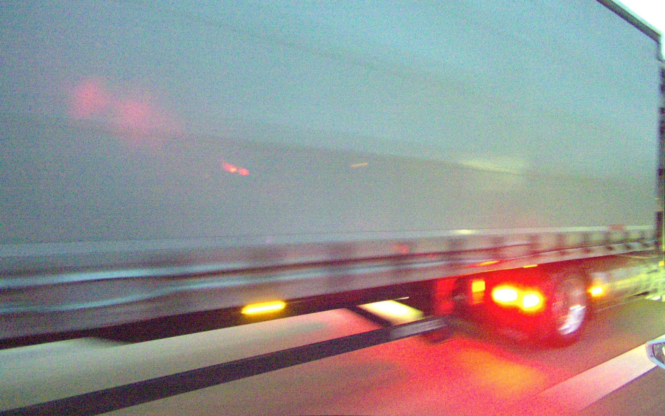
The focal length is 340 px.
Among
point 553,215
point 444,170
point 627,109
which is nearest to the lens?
point 444,170

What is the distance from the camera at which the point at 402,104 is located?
2.44 meters

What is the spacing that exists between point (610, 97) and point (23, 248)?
555cm

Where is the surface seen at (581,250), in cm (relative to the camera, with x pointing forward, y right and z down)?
(388, 280, 44)

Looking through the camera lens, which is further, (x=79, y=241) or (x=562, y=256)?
(x=562, y=256)

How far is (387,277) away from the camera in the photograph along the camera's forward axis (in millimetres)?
2416

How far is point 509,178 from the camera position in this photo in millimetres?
3183

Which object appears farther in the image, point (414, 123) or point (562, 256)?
point (562, 256)

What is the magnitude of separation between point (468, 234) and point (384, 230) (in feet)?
2.94

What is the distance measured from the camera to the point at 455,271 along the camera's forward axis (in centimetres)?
275

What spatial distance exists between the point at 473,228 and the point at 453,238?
306 mm

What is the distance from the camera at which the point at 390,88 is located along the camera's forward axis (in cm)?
240

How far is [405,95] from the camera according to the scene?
8.23 ft

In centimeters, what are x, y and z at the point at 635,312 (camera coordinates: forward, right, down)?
(505, 444, 146)

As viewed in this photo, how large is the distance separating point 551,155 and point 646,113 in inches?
113

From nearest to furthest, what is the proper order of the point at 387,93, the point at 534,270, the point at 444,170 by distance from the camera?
the point at 387,93, the point at 444,170, the point at 534,270

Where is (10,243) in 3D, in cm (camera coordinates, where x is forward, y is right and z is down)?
(137, -131, 13)

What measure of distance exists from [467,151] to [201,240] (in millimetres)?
2225

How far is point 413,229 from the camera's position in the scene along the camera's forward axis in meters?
2.46

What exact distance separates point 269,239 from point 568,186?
3.44 m

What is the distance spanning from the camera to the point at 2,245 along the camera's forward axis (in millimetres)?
1363

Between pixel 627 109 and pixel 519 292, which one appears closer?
pixel 519 292

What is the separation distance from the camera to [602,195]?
4.14 meters
